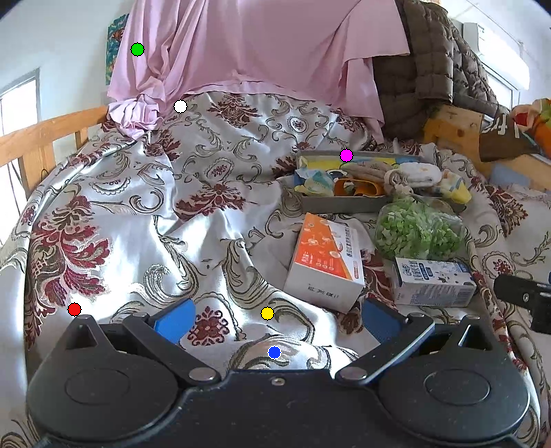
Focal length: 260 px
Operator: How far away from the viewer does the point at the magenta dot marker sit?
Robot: About 64.9 cm
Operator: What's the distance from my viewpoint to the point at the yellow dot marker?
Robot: About 23.9 cm
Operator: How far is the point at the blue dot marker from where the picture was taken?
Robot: About 15.2 cm
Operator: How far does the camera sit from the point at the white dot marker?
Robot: About 72.7 cm
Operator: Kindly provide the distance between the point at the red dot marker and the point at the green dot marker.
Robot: About 117.9 cm
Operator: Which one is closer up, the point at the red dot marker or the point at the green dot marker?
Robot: The point at the red dot marker
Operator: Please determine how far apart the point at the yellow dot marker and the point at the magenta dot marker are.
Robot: About 53.9 cm
